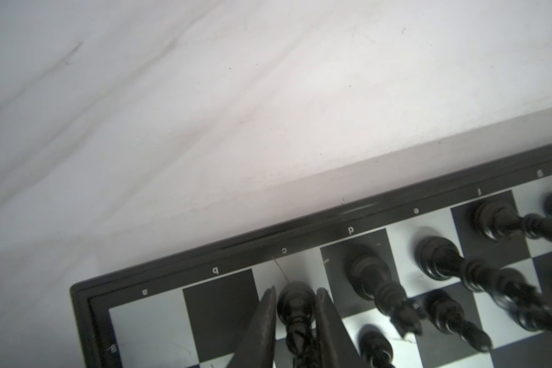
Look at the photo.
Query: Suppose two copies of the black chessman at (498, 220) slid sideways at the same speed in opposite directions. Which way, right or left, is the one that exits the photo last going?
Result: Left.
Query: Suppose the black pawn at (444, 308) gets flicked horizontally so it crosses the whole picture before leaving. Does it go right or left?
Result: Left.
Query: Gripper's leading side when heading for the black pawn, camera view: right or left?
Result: Right.
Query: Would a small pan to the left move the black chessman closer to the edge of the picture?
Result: Yes.
